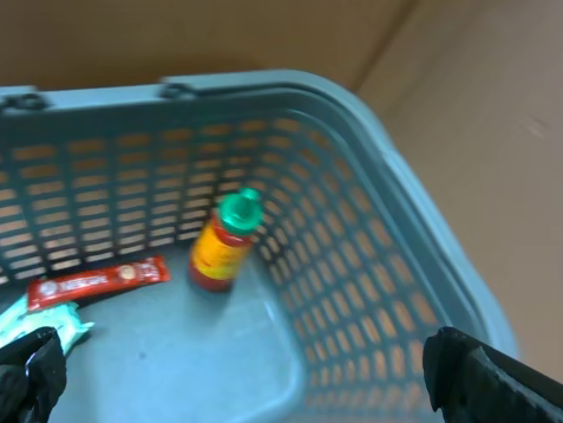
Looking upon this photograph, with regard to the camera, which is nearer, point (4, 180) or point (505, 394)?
point (505, 394)

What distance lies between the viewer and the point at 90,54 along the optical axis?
350 mm

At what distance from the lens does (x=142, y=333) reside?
1.365ft

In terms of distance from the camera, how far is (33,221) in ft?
1.055

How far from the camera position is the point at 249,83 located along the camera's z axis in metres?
0.307

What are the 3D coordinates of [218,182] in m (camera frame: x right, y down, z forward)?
(-0.067, -0.030, 0.400)

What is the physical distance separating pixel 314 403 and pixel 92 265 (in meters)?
0.288

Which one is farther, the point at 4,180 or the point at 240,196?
the point at 240,196

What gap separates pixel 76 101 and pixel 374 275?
272mm

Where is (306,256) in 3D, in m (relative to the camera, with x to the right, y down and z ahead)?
(0.026, 0.050, 0.424)

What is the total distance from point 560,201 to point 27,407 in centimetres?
57.1

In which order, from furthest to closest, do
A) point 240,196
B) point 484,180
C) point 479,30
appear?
point 484,180 → point 479,30 → point 240,196

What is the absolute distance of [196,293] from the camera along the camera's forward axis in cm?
46.0

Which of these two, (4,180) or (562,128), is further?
(562,128)

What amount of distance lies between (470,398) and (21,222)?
1.165ft

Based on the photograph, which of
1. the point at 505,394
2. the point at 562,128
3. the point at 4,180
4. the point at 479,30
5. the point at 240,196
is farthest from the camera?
the point at 479,30

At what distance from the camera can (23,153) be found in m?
0.258

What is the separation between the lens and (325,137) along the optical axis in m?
0.352

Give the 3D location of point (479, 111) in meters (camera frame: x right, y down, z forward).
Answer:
(0.269, -0.136, 0.544)

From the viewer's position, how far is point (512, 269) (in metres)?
0.556

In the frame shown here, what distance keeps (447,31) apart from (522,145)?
180 millimetres

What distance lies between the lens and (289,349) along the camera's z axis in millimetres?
461

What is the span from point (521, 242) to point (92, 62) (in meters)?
0.568
